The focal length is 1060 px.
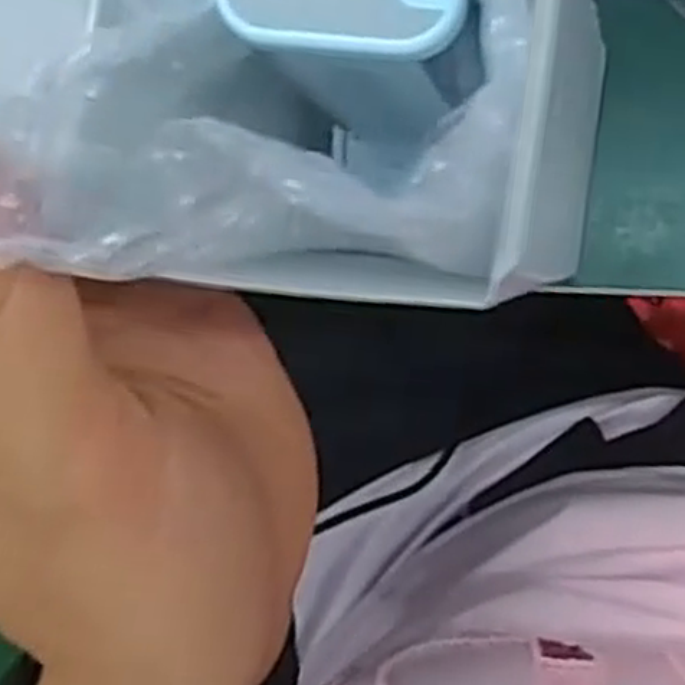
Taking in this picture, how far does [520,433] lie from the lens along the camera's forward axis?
17.15 inches

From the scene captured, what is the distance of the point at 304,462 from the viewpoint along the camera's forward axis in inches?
9.20

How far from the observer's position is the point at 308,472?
0.234m

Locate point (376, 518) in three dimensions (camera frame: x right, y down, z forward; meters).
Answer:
(0.016, 0.070, 0.453)

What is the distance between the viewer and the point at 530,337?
19.53 inches

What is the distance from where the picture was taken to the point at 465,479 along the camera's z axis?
1.428ft

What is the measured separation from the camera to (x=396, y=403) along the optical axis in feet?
1.629

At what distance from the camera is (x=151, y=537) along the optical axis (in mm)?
178

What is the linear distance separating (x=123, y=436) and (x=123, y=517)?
0.012m

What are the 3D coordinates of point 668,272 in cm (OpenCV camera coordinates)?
(9.8, -2.1, 30.9)

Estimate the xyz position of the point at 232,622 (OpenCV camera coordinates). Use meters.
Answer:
(-0.018, 0.049, 0.206)

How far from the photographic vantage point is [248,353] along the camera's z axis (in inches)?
9.01

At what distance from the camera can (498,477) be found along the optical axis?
1.415 ft
